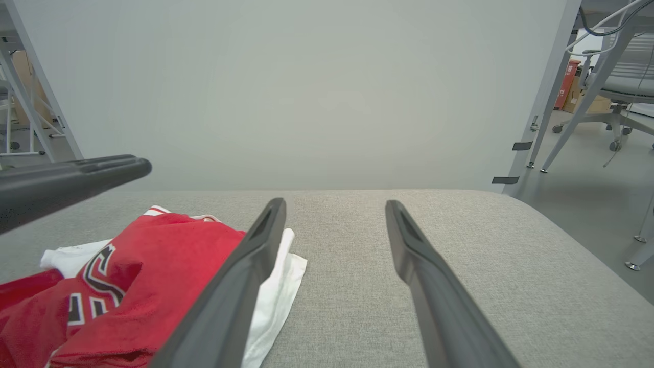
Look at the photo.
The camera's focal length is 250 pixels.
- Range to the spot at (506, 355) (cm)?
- 5.1 centimetres.
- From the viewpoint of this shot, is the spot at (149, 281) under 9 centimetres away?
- No.
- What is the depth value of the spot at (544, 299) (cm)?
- 23.9 centimetres.
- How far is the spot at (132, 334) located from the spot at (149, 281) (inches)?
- 1.2 inches.
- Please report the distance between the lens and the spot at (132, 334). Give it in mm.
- 145 millimetres.
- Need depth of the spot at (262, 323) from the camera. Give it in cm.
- 19.0 centimetres.
